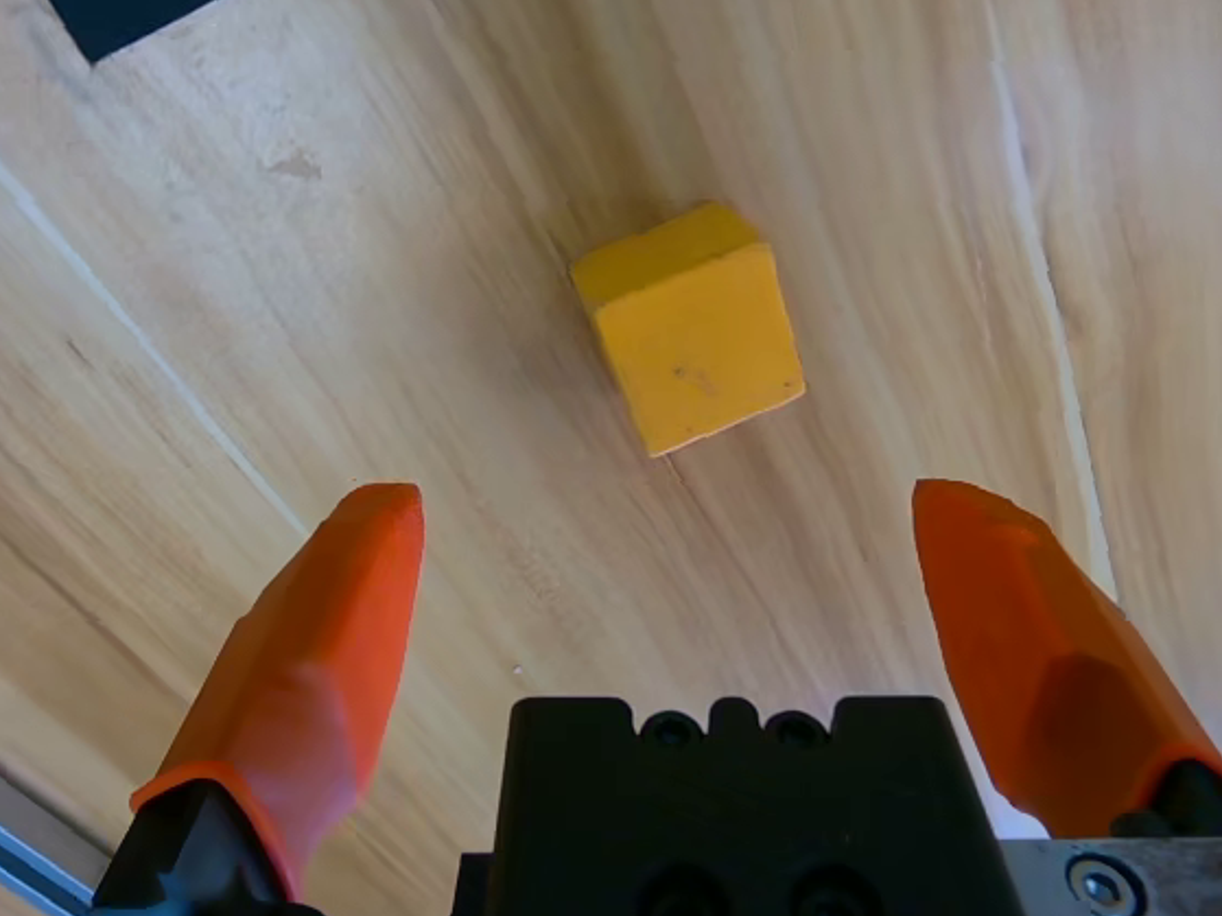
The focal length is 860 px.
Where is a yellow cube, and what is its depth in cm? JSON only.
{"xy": [683, 298], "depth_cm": 18.4}
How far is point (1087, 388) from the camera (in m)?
0.267
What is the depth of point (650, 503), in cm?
25.1
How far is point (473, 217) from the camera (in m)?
0.204
